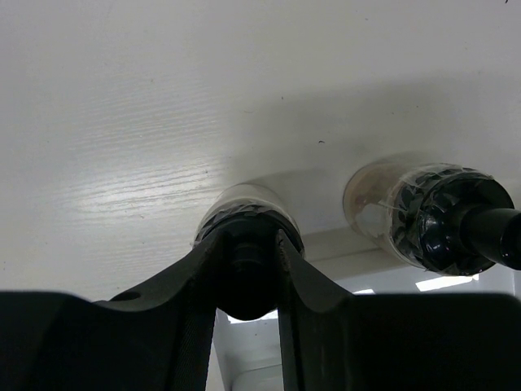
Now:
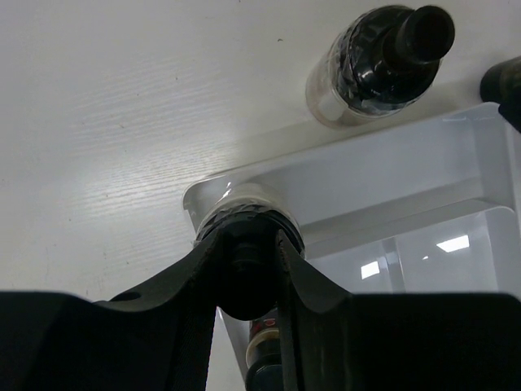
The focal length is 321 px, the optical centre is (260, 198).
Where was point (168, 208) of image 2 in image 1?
hidden
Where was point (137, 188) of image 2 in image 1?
hidden
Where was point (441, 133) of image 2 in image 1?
hidden
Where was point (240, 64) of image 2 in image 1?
[276, 163]
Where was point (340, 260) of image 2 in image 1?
hidden
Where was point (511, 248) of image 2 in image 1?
out of view
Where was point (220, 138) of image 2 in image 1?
hidden
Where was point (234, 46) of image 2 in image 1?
[272, 144]
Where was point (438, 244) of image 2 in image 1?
hidden
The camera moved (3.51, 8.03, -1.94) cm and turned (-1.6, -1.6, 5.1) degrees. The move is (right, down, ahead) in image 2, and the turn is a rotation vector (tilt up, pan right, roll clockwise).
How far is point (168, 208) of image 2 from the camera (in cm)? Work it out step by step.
Match in image 1: hidden, so can't triangulate
Depth ≈ 29.5 cm
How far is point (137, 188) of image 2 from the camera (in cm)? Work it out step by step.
Match in image 1: hidden, so can't triangulate
Depth ≈ 29.2 cm
